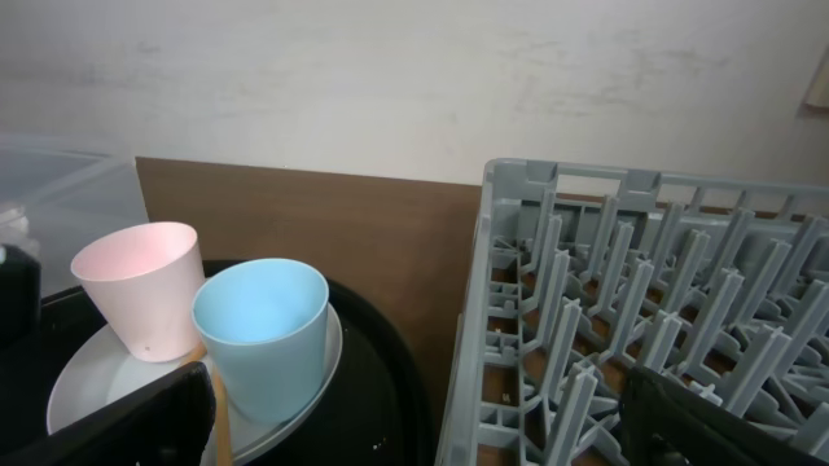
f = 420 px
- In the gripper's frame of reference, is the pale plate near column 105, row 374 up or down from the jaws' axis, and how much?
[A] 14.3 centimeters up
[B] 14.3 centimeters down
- [B]
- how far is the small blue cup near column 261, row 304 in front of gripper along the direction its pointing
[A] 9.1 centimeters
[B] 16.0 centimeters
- [B]
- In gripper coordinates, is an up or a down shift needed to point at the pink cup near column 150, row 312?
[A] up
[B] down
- [B]
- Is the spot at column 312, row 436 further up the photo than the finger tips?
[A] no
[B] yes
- [A]
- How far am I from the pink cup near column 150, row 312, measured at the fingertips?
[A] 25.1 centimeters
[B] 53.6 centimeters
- [A]
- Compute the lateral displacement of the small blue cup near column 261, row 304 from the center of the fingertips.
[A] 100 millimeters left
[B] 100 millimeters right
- [A]
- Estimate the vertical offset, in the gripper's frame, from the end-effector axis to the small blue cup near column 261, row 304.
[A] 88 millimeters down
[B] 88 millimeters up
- [A]
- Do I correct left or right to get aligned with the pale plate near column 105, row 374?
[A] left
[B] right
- [A]
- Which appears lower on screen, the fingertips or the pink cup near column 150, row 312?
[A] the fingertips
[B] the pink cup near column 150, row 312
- [A]
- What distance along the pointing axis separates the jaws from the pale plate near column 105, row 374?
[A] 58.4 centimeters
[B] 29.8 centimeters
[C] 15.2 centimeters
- [C]
